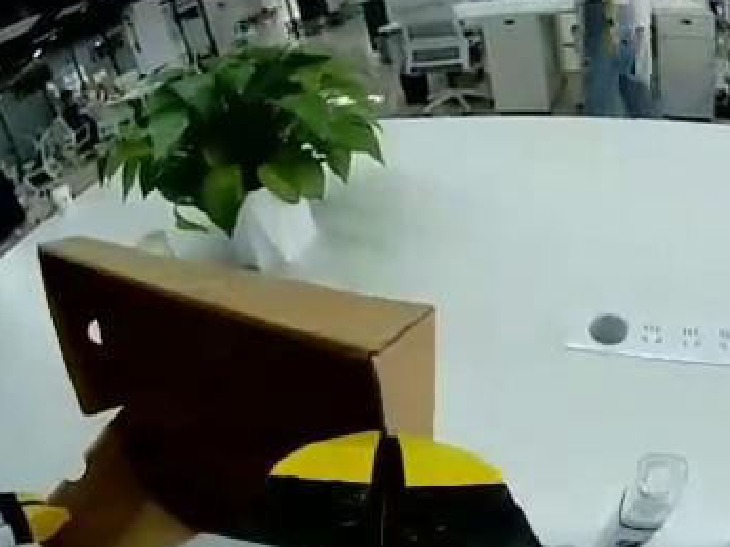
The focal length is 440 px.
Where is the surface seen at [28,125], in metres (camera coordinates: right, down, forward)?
(-4.647, -1.854, 4.538)

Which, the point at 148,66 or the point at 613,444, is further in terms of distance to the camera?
the point at 148,66

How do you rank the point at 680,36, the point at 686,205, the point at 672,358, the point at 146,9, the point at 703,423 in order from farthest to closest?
the point at 146,9 → the point at 680,36 → the point at 686,205 → the point at 672,358 → the point at 703,423

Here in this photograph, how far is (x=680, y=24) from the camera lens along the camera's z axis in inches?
75.25

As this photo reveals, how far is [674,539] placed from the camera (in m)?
0.218

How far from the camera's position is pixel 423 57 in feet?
9.638

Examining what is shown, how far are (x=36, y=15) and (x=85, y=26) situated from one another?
0.838 m

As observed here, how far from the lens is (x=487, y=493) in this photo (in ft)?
0.262

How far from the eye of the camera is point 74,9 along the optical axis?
4.476 m

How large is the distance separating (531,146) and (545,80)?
2355 millimetres

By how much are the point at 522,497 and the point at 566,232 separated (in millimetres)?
355

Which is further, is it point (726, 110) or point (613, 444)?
point (726, 110)

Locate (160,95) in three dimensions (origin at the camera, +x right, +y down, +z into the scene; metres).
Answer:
(-0.254, -0.211, 0.472)

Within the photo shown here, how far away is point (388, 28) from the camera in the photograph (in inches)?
117.62

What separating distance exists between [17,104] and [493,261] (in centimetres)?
659.8

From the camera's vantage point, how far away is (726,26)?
191.6 cm

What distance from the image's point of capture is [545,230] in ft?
1.792
